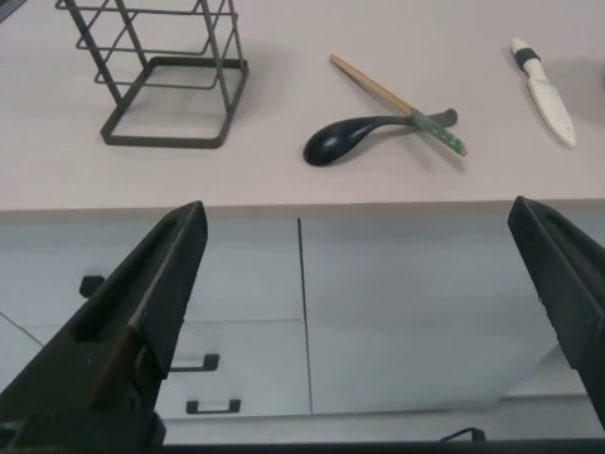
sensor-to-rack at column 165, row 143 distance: 36.6cm
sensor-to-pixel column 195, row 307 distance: 48.8cm
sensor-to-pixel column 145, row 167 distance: 35.3cm
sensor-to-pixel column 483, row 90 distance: 44.1cm
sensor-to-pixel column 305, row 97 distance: 42.1cm
